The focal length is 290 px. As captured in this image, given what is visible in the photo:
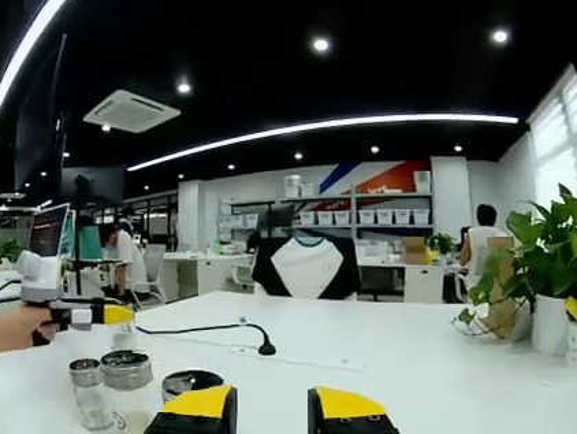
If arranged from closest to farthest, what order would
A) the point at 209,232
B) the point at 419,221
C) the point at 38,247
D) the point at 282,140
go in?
the point at 38,247 → the point at 419,221 → the point at 282,140 → the point at 209,232

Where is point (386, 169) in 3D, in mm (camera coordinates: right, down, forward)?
(1805, -922, 5122)

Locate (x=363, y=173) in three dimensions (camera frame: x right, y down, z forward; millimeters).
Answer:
(1397, -845, 5298)

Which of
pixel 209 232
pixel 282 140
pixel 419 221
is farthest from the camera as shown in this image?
pixel 209 232

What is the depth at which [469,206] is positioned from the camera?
431.2cm

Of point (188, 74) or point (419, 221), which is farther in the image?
point (419, 221)

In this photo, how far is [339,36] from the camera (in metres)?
2.31

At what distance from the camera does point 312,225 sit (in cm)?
532.6

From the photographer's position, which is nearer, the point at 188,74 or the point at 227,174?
the point at 188,74

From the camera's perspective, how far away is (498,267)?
526 millimetres

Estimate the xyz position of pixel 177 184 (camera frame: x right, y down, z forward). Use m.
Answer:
(-2.293, -0.731, 5.692)

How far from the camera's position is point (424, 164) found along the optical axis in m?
4.86

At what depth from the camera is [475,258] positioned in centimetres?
216.0

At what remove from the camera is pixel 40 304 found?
0.939ft

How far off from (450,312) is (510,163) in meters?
4.43

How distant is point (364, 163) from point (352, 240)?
4.33 metres

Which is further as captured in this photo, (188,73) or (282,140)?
(282,140)

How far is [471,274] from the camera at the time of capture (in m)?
2.23

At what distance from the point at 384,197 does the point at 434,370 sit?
4811 millimetres

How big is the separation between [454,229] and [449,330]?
14.423 ft

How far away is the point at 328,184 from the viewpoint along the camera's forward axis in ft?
18.07

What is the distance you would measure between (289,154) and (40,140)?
510.2 centimetres

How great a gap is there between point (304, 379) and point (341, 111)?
4000 mm
